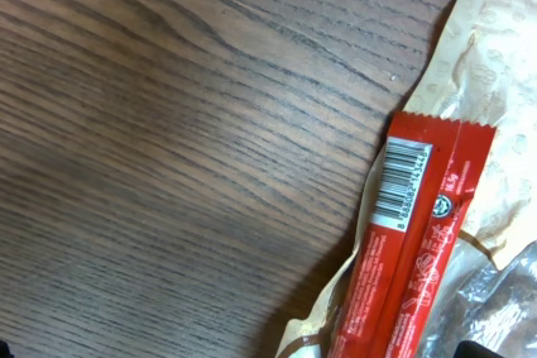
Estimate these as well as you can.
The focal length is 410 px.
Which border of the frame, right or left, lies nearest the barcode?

right

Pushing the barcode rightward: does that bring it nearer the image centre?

no

